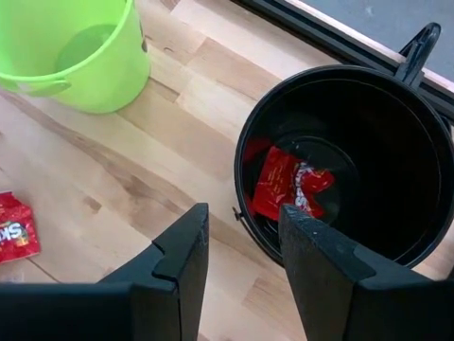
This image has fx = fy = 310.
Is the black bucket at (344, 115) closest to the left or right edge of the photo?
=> Right
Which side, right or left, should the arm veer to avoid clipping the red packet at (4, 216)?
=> Right
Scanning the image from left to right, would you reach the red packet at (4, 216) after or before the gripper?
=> Before
